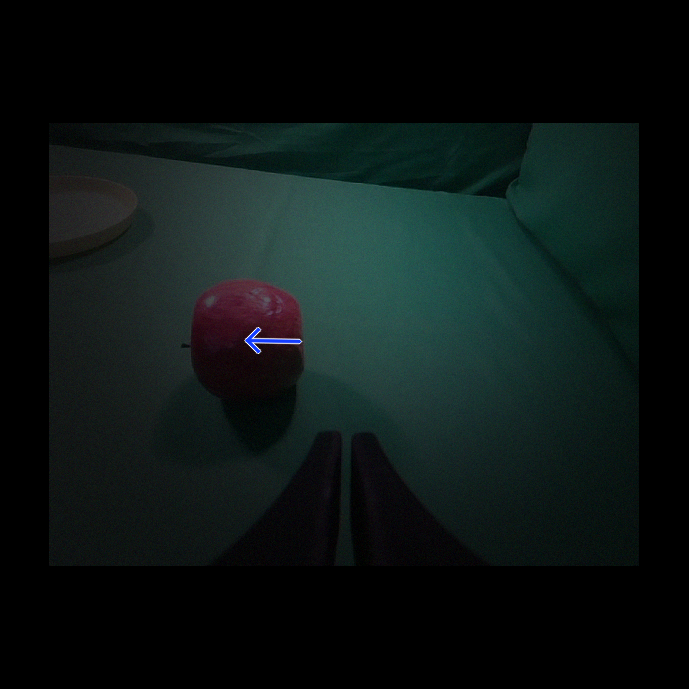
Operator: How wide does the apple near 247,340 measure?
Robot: 66 millimetres.
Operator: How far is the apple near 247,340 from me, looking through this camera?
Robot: 267 millimetres.
